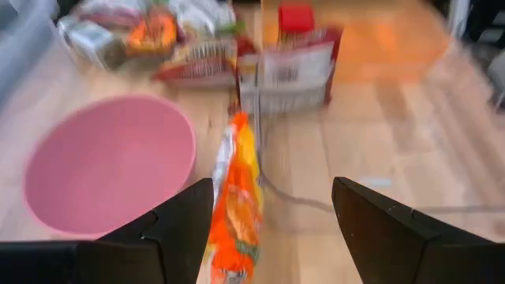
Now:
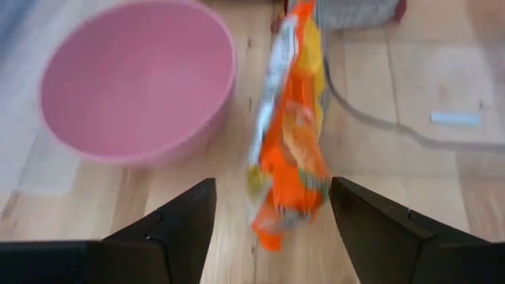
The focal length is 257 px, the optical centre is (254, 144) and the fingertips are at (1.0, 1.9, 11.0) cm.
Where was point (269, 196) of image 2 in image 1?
[214, 261]
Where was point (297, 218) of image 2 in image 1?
[237, 277]
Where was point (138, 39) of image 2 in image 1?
[116, 126]
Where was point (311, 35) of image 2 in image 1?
[246, 137]
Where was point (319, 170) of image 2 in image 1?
[252, 239]
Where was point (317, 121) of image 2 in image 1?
[255, 198]
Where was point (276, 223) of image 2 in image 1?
[225, 281]
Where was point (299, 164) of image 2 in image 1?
[238, 234]
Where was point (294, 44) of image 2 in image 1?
[233, 145]
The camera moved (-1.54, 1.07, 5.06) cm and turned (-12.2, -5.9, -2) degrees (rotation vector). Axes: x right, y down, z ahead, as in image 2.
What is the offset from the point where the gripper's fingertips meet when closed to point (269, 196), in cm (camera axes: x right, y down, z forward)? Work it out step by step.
In image 1: (214, 261)
Lens distortion: small
Without the rotation = (214, 261) rotated by (12.2, 5.9, 2) degrees = (240, 198)
Parallax in x = 240 - 269 = -29 px
Pixels from centre = 240 - 254 = -14 px
Depth = (focal length × move right - pixels from centre × move ahead) / parallax = (257 × (-1.54) - (-14) × 5.06) / (-29) = (-395.78 - (-70.84)) / (-29) = -324.94 / (-29) = 11.2 cm
Right of the camera = (x - centre x) × depth / focal length = (269 - 254) × 11.2 / 257 = 0.7 cm
Down from the camera = (y - centre y) × depth / focal length = (196 - 144) × 11.2 / 257 = 2.3 cm
From the fingertips = (right, down, depth) - fingertips = (0.7, 2.3, 11.2) - (1.0, 1.9, 11.0) = (-0.3, 0.4, 0.2) cm
Between the fingers? yes
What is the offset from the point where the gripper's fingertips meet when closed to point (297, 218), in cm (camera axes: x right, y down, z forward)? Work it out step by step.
In image 1: (237, 277)
Lens distortion: small
Without the rotation = (237, 277) rotated by (12.2, 5.9, 2) degrees = (261, 213)
Parallax in x = 261 - 297 = -36 px
Pixels from centre = 261 - 254 = 7 px
Depth = (focal length × move right - pixels from centre × move ahead) / parallax = (257 × (-1.54) - 7 × 5.06) / (-36) = (-395.78 - 35.42) / (-36) = -431.2 / (-36) = 12.0 cm
Right of the camera = (x - centre x) × depth / focal length = (297 - 254) × 12.0 / 257 = 2.0 cm
Down from the camera = (y - centre y) × depth / focal length = (218 - 144) × 12.0 / 257 = 3.5 cm
From the fingertips = (right, down, depth) - fingertips = (2.0, 3.5, 12.0) - (1.0, 1.9, 11.0) = (1.0, 1.6, 1.0) cm
Between the fingers? no
